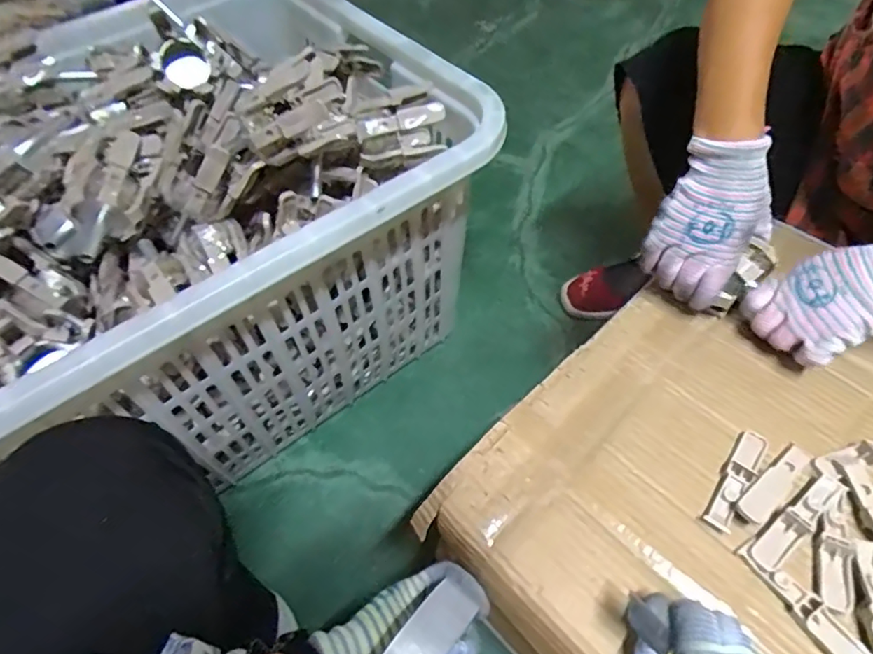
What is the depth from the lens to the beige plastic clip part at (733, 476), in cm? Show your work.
Edge pixels: (757, 433), (711, 527)
Actual size across the line of sight ≈ 8.5 cm
Apparent size = √((757 - 711)² + (527 - 433)²) = 105 px
Focal length ≈ 540 px
Depth = focal length · actual size / apparent size = 540 · 8.5 / 105 = 43.7 cm
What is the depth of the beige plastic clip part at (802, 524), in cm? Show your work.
Edge pixels: (836, 479), (755, 565)
Actual size across the line of sight ≈ 9.1 cm
Apparent size = √((836 - 755)² + (565 - 479)²) = 118 px
Depth = focal length · actual size / apparent size = 540 · 9.1 / 118 = 41.6 cm
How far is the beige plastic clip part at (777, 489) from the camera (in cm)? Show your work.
Edge pixels: (804, 451), (744, 520)
Actual size across the line of sight ≈ 7.3 cm
Apparent size = √((804 - 744)² + (520 - 451)²) = 91 px
Depth = focal length · actual size / apparent size = 540 · 7.3 / 91 = 43.3 cm
